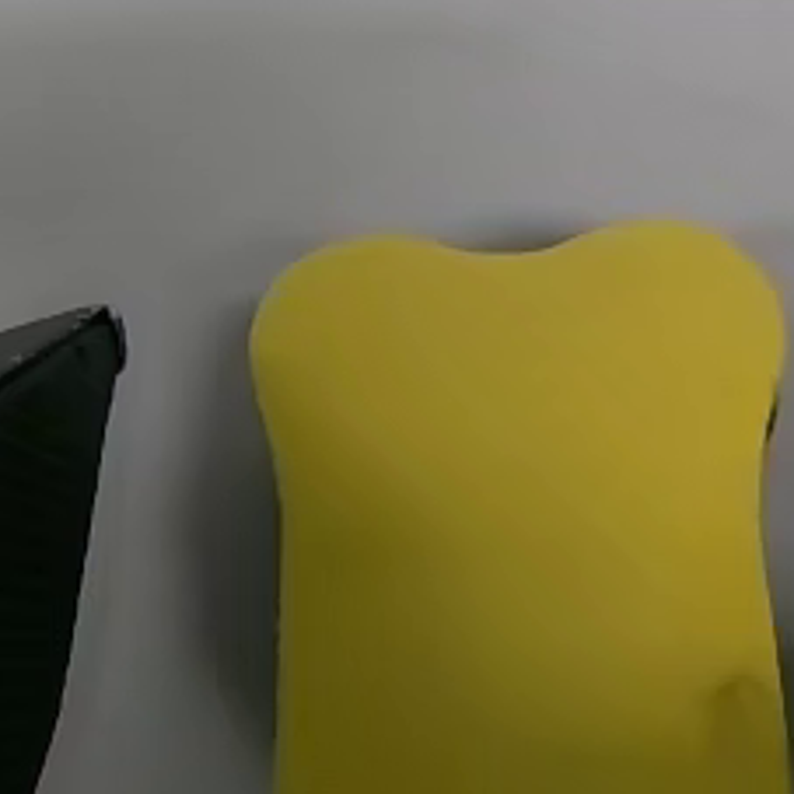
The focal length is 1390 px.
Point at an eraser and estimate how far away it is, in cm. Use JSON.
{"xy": [526, 620], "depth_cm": 8.7}
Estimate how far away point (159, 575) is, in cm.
10.5
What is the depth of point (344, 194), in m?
0.119
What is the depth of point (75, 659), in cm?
10.2
